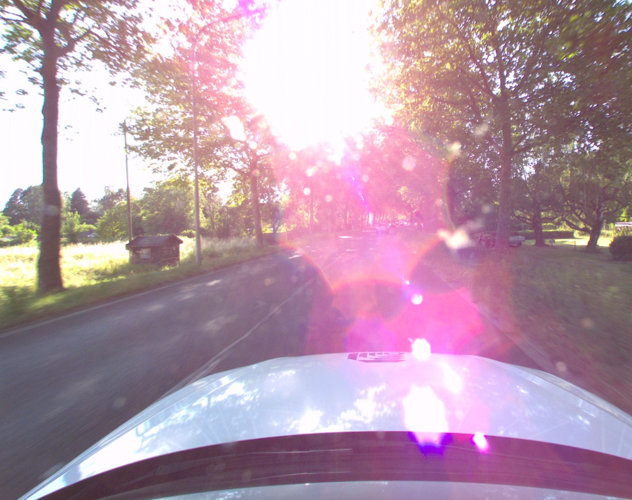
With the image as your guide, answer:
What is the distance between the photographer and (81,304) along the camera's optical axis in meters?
7.68

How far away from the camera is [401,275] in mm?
10048

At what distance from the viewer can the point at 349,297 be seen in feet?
24.7

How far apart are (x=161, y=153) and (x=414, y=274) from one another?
16.5m

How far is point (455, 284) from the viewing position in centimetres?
819

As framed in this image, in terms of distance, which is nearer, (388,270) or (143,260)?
(388,270)

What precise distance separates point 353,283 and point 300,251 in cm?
1154

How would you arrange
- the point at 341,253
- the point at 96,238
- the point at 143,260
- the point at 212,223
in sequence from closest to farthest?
the point at 341,253
the point at 143,260
the point at 212,223
the point at 96,238

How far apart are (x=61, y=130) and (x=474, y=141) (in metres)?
17.8

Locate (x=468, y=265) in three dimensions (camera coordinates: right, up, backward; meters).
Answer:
(4.72, -0.49, -10.17)

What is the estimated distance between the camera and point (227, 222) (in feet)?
175

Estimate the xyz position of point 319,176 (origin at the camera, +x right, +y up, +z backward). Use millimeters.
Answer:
(532, 6878, -32970)

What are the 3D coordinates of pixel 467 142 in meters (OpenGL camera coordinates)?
(8.54, 5.95, -18.03)

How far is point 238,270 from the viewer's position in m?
12.8

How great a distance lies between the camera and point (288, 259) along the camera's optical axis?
16.2m

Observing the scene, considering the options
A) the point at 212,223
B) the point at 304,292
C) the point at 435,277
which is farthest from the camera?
the point at 212,223

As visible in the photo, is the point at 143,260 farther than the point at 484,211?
No

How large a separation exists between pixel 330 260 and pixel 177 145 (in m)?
10.8

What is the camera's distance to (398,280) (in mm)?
9203

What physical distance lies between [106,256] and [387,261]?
17662mm

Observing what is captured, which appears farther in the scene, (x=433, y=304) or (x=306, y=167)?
(x=306, y=167)

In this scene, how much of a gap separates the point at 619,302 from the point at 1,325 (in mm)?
9191

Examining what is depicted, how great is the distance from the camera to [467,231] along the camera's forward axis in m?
59.3
